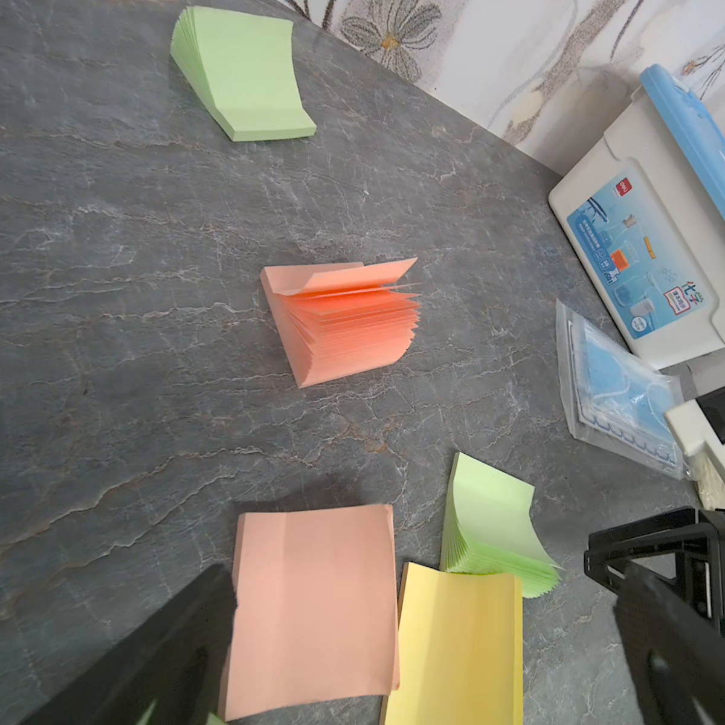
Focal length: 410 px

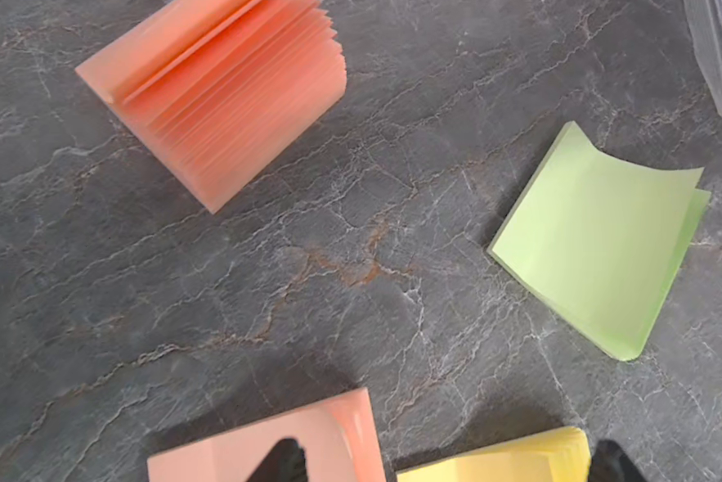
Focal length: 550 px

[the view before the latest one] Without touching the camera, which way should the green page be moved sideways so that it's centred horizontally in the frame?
right

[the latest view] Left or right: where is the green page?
right

